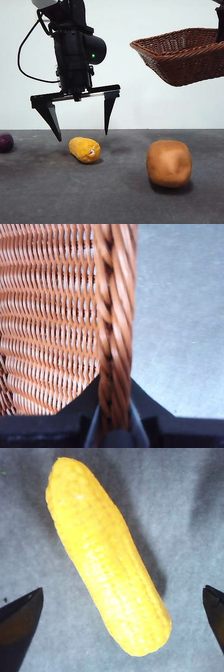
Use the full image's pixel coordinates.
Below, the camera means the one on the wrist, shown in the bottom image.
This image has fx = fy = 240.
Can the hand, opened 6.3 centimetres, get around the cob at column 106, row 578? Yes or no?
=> Yes
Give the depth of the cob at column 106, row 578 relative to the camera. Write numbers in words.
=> Thirteen centimetres
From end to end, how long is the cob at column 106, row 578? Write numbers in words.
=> Thirteen centimetres
